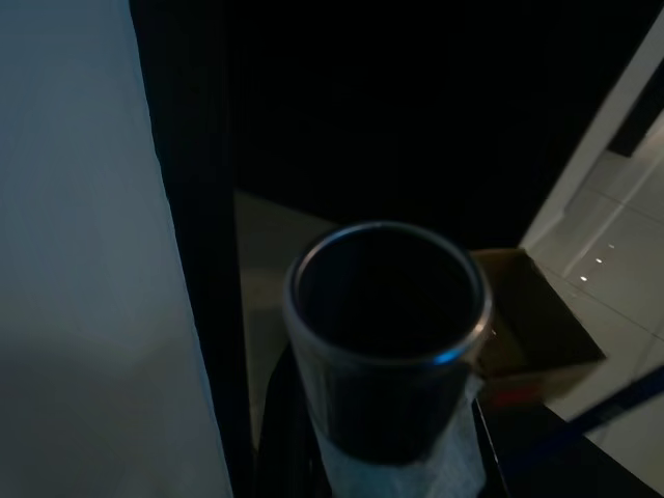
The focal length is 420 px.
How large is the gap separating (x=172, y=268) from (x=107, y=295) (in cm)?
3.8

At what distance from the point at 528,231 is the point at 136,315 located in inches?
35.40

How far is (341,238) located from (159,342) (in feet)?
0.757

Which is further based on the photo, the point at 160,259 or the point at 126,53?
the point at 160,259

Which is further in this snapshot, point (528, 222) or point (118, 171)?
point (528, 222)

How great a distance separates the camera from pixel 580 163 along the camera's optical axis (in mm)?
869

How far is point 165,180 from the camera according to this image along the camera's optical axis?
0.196m

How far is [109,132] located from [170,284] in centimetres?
10.4

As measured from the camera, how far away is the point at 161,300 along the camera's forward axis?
0.243 meters

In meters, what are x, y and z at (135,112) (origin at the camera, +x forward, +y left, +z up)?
(0.166, 0.078, 0.056)

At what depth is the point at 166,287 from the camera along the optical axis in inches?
9.48

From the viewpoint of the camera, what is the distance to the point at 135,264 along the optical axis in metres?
0.212

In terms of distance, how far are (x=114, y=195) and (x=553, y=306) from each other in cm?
88.7

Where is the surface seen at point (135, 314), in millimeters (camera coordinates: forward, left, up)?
(232, 109, -36)

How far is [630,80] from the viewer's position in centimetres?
74.7

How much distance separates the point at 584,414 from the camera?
0.299 meters

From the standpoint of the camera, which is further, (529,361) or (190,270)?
(529,361)

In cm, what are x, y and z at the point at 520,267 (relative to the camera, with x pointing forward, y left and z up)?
(93.3, -43.1, -3.8)

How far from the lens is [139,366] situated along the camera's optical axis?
25.9 cm

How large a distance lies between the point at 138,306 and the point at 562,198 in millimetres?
1009

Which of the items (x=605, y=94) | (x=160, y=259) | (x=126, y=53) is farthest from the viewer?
(x=605, y=94)

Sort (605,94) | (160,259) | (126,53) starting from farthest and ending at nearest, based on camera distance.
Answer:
(605,94)
(160,259)
(126,53)

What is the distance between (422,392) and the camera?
0.063 meters
